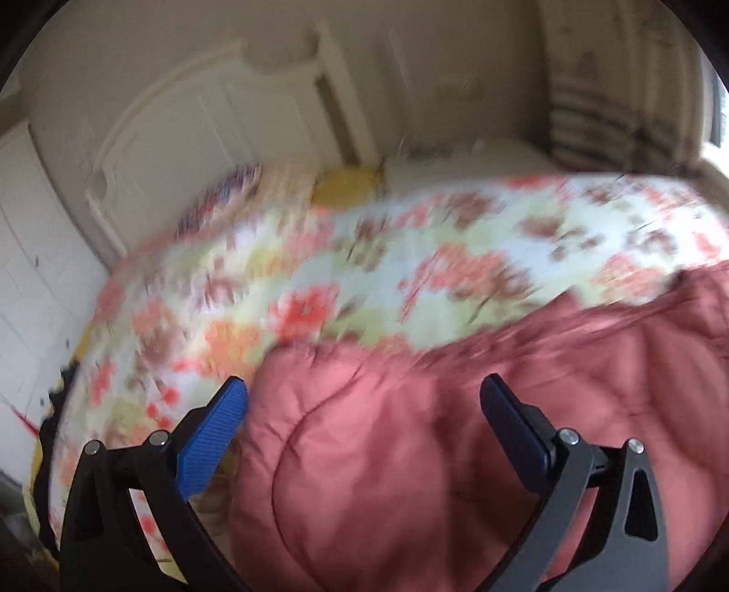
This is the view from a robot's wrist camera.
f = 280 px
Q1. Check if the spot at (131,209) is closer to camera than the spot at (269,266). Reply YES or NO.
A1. NO.

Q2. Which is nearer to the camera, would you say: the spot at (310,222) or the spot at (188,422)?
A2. The spot at (188,422).

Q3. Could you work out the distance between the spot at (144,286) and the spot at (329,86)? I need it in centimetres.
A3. 83.8 cm.

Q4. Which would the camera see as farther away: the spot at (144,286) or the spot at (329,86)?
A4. The spot at (329,86).

